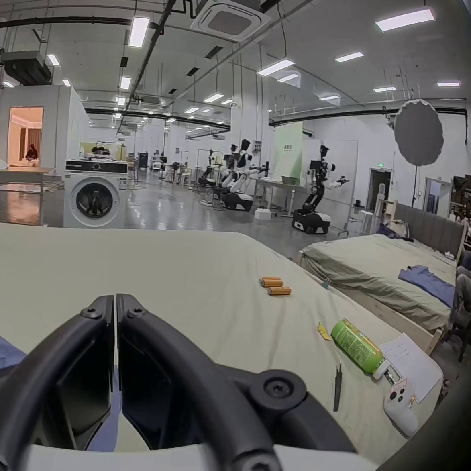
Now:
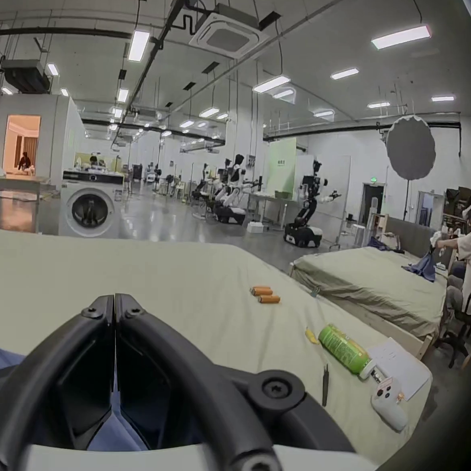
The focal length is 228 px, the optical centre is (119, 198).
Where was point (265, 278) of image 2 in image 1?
[275, 269]
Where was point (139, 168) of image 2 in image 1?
[144, 156]
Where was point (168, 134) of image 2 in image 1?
[172, 121]
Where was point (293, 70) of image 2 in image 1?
[297, 53]
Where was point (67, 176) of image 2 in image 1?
[70, 167]
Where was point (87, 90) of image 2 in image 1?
[89, 80]
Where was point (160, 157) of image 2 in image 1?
[165, 144]
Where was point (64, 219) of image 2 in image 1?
[68, 210]
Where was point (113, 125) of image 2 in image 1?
[117, 114]
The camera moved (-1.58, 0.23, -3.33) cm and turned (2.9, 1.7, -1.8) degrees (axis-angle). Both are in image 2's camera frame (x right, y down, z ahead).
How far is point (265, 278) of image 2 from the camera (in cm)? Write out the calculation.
Match in image 1: (275, 269)
Lens distortion: too large to triangulate
Depth ≈ 69.9 cm
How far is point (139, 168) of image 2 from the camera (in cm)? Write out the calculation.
Match in image 1: (144, 156)
Lens distortion: small
With the camera's turn undone = (144, 156) rotated by (-2.9, -1.7, 1.8) degrees = (138, 169)
Disparity in x = 138 - 139 = -1 px, too small to triangulate
Depth ≈ 779.2 cm
